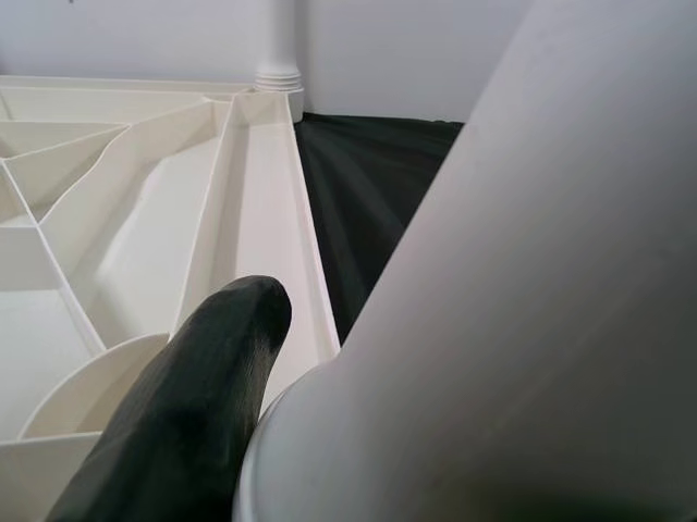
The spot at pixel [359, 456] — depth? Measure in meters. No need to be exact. 0.07 m
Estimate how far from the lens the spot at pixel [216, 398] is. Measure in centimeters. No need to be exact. 6 cm
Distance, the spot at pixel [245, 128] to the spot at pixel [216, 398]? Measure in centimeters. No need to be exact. 40 cm
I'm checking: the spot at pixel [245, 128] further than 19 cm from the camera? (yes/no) yes
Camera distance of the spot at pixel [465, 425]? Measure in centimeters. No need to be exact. 6 cm
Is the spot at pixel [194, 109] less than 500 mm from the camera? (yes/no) yes
